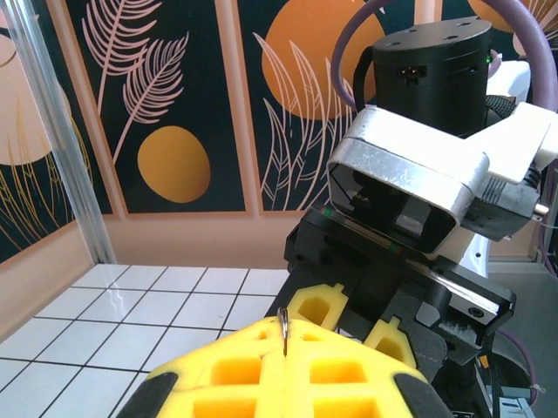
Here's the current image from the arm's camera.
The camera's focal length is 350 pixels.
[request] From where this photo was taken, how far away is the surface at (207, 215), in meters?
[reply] 0.816 m
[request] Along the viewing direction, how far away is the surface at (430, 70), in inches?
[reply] 6.2 in
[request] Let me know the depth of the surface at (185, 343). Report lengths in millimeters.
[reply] 574 mm
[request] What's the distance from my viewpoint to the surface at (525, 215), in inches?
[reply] 3.7 in
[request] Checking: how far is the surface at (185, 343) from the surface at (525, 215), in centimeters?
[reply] 57.3 cm
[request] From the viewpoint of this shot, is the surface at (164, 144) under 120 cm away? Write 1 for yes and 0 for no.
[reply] 1
